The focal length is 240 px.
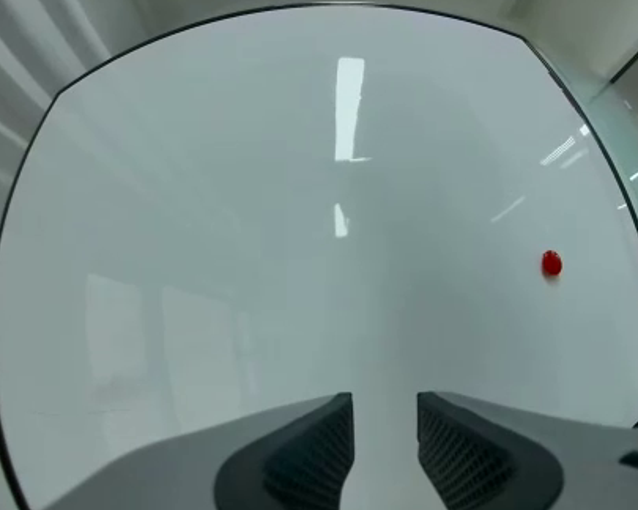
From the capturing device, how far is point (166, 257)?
9.05 inches

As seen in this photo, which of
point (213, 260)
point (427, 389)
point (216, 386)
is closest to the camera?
point (427, 389)

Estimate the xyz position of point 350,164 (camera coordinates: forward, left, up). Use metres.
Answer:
(0.241, -0.030, 0.095)

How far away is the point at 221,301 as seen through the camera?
211 millimetres

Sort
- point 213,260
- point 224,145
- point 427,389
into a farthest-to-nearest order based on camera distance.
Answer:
1. point 224,145
2. point 213,260
3. point 427,389

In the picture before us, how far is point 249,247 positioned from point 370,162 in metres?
0.147

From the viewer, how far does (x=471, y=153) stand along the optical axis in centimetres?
23.6

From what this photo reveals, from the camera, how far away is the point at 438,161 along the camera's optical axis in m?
0.235

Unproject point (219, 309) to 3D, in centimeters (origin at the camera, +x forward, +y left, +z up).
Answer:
(20.9, 8.9, -4.6)

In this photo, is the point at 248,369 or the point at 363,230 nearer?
the point at 248,369

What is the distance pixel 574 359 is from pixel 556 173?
0.258 m

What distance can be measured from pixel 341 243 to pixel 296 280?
0.051 metres

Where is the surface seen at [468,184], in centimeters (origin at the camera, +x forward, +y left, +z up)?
(22.3, -16.0, 8.2)

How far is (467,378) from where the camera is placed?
165 millimetres

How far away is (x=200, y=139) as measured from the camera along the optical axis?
27.2 cm

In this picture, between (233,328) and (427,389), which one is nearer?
(427,389)

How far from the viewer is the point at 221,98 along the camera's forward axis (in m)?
0.293

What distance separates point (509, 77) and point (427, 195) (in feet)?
1.160

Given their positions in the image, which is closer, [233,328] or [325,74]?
[233,328]

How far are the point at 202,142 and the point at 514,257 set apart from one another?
37.3 centimetres

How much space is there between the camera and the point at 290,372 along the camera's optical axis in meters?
0.186

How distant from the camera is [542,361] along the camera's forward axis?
6.14 inches

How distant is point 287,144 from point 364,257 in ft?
0.498
